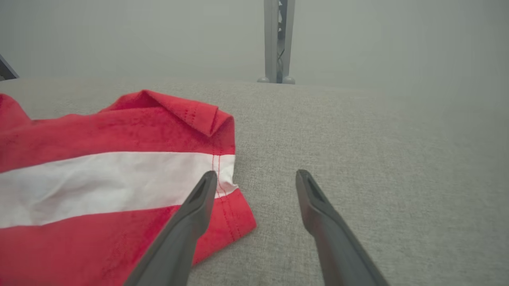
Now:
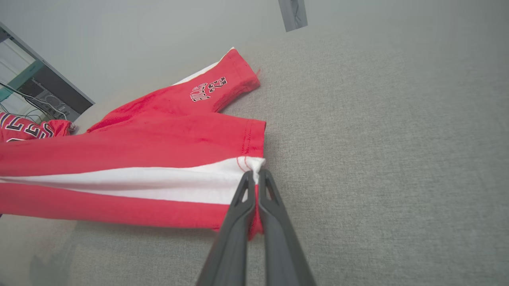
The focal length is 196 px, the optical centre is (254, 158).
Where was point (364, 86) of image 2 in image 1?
[372, 222]
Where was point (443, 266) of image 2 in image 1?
out of view
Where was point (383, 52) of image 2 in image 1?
[400, 164]
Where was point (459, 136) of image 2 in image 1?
out of view
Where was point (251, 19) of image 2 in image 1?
[245, 41]
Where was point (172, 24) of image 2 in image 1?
[151, 12]
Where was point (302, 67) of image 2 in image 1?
[287, 143]
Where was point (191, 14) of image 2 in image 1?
[177, 10]
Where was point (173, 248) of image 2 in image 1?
out of view
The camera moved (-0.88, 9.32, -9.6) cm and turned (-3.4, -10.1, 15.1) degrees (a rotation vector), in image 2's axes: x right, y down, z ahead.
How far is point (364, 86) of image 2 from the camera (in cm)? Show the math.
In image 1: (372, 222)
Lens distortion: small
With the camera's turn undone = (372, 222) rotated by (3.4, 10.1, -15.1) degrees = (436, 176)
Shift in y = 176 − 86 = 90 px
Pixels from centre = 176 − 158 = 18 px
Depth = (focal length × move down − pixels from centre × move ahead) / shift = (196 × 9.32 − 18 × (-9.6)) / 90 = (1826.72 − (-172.8)) / 90 = 1999.52 / 90 = 22.2 cm
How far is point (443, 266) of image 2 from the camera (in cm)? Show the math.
In image 1: out of view, so can't triangulate
Depth ≈ 11.0 cm
